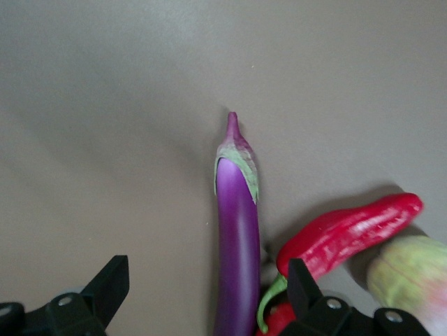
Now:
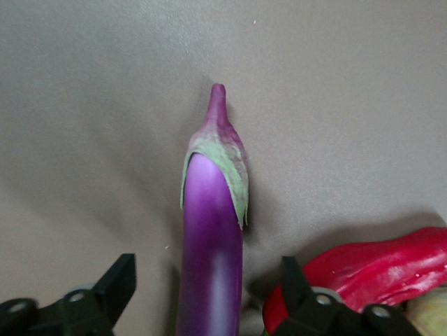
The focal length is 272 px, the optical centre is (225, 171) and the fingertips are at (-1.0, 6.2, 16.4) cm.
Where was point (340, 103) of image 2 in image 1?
[318, 114]
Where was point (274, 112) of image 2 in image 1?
[272, 125]
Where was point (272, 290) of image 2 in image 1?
[282, 247]
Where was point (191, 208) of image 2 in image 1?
[222, 195]
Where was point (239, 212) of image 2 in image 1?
[253, 193]
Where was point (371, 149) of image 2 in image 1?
[344, 144]
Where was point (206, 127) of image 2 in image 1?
[227, 140]
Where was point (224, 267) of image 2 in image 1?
[247, 238]
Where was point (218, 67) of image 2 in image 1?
[231, 99]
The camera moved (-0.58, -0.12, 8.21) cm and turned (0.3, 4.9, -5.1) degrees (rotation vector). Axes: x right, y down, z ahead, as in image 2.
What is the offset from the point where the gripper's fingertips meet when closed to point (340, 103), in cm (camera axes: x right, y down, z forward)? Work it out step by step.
Same point in image 1: (318, 114)
Lens distortion: small
Corrected for the turn = (318, 114) rotated by (-0.3, -4.9, 5.1) degrees = (297, 124)
Parallax in x = 297 − 340 = -43 px
Pixels from centre = 297 − 225 = 72 px
Depth = (focal length × move right − pixels from centre × move ahead) / parallax = (272 × (-0.58) − 72 × 8.21) / (-43) = (-157.76 − 591.12) / (-43) = -748.88 / (-43) = 17.4 cm
Right of the camera = (x − centre x) × depth / focal length = (340 − 225) × 17.4 / 272 = 7.4 cm
Down from the camera = (y − centre y) × depth / focal length = (103 − 171) × 17.4 / 272 = -4.3 cm
From the fingertips = (right, down, depth) − fingertips = (7.4, -4.3, 17.4) − (-1.0, 6.2, 16.4) = (8.4, -10.5, 1.0) cm
Is that point where the fingertips would close? no
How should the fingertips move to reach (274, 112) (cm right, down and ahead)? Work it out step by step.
Same point in image 1: (272, 125)
Lens distortion: small
Corrected for the turn = (272, 125) rotated by (-0.3, -4.9, 5.1) degrees = (252, 130)
Parallax in x = 252 − 274 = -22 px
Pixels from centre = 252 − 225 = 27 px
Depth = (focal length × move right − pixels from centre × move ahead) / parallax = (272 × (-0.58) − 27 × 8.21) / (-22) = (-157.76 − 221.67) / (-22) = -379.43 / (-22) = 17.2 cm
Right of the camera = (x − centre x) × depth / focal length = (274 − 225) × 17.2 / 272 = 3.1 cm
Down from the camera = (y − centre y) × depth / focal length = (112 − 171) × 17.2 / 272 = -3.7 cm
From the fingertips = (right, down, depth) − fingertips = (3.1, -3.7, 17.2) − (-1.0, 6.2, 16.4) = (4.1, -9.9, 0.8) cm
Is that point where the fingertips would close? no
